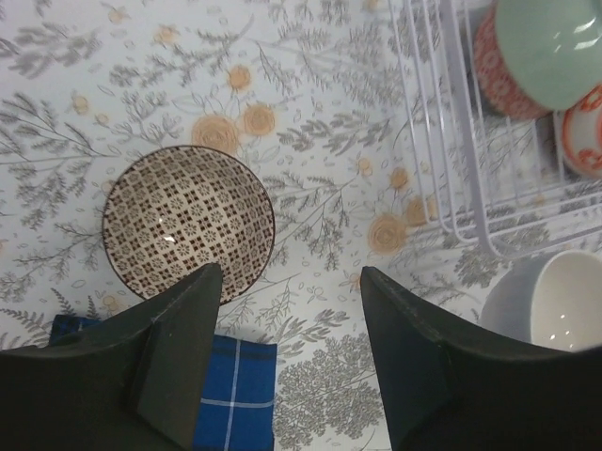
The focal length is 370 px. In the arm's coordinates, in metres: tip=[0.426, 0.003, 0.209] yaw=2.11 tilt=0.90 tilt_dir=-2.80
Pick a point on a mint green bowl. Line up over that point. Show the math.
Mint green bowl: pixel (548, 38)
Spot straight below the gripper: (250, 251)
Gap right in the image ~ 0.220 m
Gap up in the image ~ 0.163 m
Image right, in the arm's axes = (cos(yaw), sin(yaw)) = (cos(2.11), sin(2.11)) = (-0.513, 0.858)
Image up, in the arm's axes = (-sin(yaw), cos(yaw)) = (-0.858, -0.513)
Move = gap right * image right + gap up * image up = 0.220 * (-0.513, 0.858) + 0.163 * (-0.858, -0.513) = (-0.253, 0.105) m
New position = tip + move = (0.426, 0.003) + (-0.253, 0.105) = (0.173, 0.108) m
Length of the move = sqrt((-0.253)**2 + 0.105**2) = 0.274 m
Lined up already (within 0.02 m)? 0.274 >= 0.02, so no
